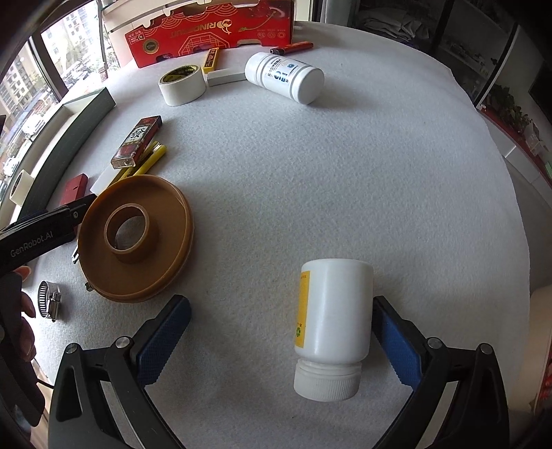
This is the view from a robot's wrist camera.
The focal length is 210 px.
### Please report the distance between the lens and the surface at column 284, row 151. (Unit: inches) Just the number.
5.8

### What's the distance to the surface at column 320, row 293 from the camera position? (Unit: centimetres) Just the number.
8.5

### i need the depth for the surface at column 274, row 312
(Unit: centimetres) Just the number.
11.0

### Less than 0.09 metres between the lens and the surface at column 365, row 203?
No

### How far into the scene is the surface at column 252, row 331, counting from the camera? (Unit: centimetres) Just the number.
10.6

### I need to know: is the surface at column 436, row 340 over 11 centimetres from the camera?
No

